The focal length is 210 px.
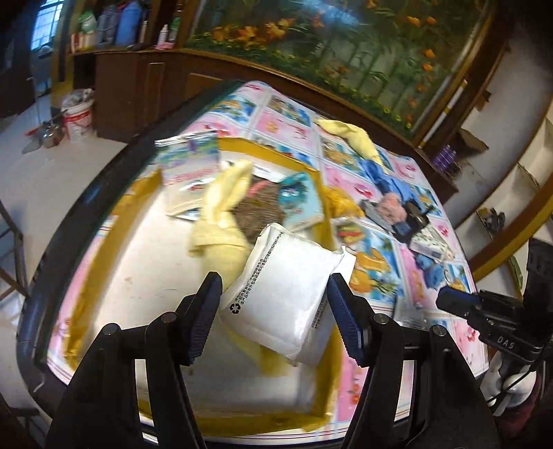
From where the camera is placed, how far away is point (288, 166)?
285 mm

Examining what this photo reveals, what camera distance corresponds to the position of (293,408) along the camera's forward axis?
0.419 feet

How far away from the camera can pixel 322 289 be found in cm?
11.4

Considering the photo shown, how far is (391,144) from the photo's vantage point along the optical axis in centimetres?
130.4

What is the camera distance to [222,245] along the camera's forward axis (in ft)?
0.517

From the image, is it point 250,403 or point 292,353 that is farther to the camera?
point 250,403

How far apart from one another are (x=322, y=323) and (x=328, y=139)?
1.637ft

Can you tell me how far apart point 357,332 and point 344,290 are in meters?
0.030

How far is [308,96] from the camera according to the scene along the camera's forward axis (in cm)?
113.7

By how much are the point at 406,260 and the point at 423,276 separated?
2.08 inches

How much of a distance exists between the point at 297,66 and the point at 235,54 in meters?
0.396

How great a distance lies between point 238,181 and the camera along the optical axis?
204 millimetres

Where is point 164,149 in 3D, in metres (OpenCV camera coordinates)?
(-0.116, -0.081, 0.194)

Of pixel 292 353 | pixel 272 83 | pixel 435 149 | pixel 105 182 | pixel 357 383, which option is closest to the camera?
pixel 292 353

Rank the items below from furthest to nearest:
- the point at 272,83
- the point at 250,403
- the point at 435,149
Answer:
the point at 435,149 → the point at 272,83 → the point at 250,403

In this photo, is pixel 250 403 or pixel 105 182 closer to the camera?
pixel 250 403

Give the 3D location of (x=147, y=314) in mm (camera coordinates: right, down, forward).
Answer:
(-102, 71, 139)

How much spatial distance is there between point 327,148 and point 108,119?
1.591m

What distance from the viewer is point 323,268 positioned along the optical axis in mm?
120

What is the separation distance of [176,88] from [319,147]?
48.72 inches

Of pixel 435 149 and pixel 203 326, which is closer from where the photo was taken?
pixel 203 326

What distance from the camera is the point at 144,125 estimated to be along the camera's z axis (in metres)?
1.207

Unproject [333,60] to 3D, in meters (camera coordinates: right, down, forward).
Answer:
(0.374, -1.050, 1.013)
